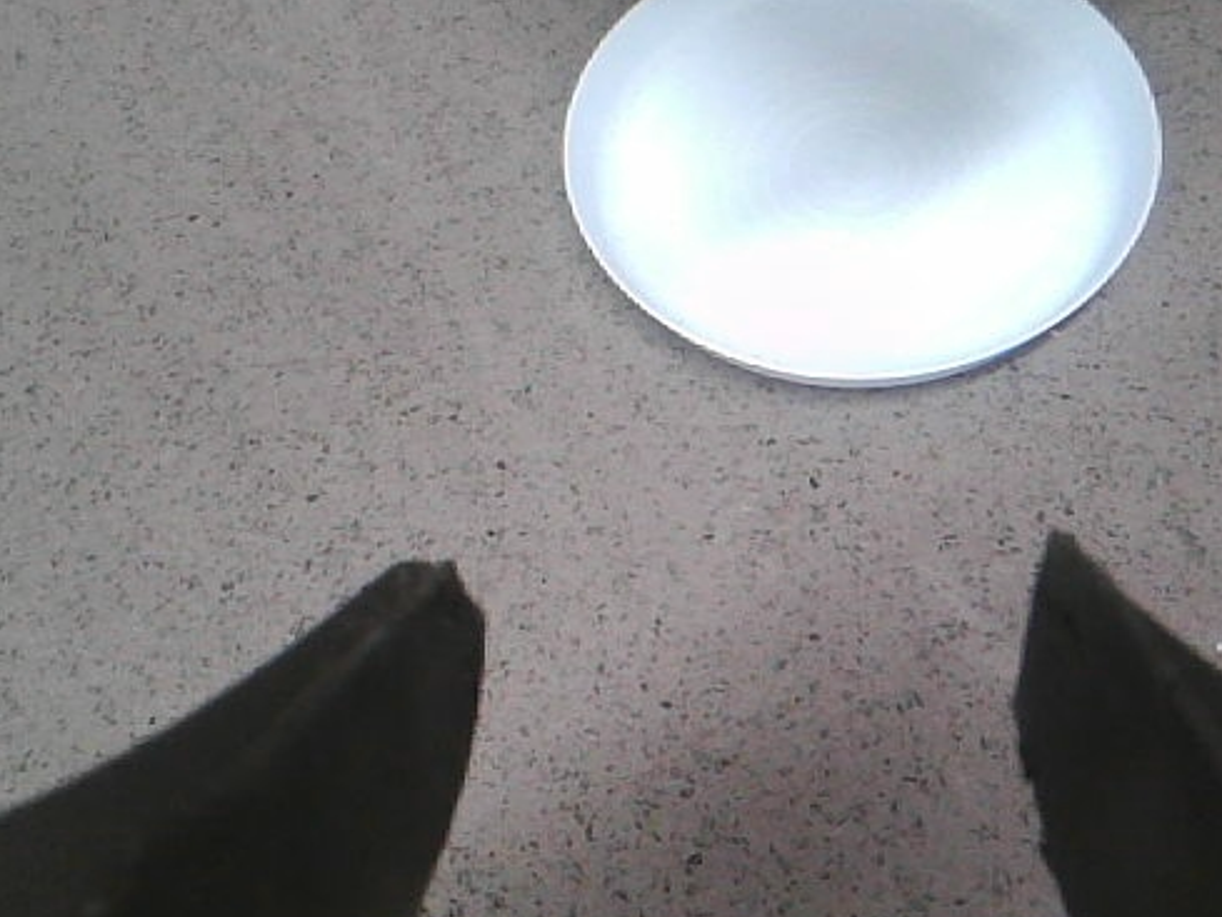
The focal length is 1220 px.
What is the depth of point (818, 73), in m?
0.413
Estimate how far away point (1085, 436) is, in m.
0.342
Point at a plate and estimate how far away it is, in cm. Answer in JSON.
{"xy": [863, 156], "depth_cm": 39.4}
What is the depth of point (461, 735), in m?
0.114
